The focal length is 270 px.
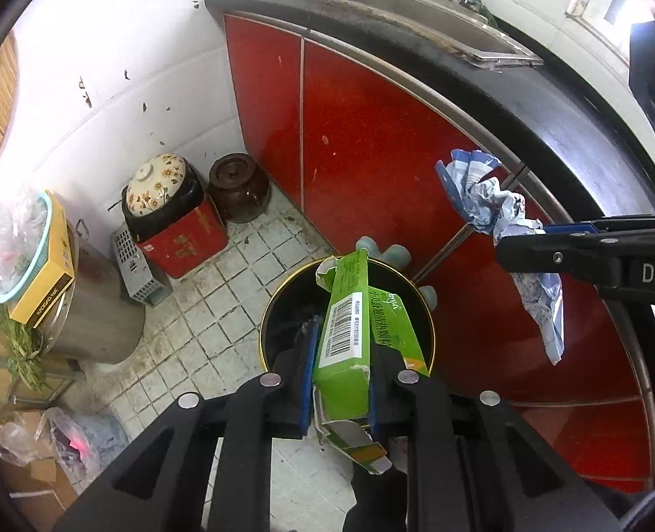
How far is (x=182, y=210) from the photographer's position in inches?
25.56

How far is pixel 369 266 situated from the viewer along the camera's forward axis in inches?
15.57

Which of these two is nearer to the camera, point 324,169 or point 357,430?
point 357,430

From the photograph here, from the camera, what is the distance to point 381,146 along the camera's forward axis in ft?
1.204

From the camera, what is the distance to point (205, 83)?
0.605 metres

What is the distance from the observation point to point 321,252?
0.932 metres

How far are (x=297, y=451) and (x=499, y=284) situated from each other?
0.724 meters

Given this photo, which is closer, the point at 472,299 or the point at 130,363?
the point at 472,299

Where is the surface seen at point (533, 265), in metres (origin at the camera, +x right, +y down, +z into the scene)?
(0.096, 0.000, 0.098)

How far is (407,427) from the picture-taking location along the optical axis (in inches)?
2.52

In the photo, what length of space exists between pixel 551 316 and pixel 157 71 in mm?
879

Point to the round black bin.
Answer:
(290, 310)

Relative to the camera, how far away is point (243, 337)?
0.802m

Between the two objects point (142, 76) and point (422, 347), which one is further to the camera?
point (142, 76)

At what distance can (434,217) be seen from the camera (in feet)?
1.214

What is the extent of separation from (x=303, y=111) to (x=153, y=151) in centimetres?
55.5

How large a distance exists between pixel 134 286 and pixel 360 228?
71.0 cm

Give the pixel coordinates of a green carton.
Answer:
(344,327)

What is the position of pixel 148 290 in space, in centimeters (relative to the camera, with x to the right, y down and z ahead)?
(-58.6, 8.2, 72.7)
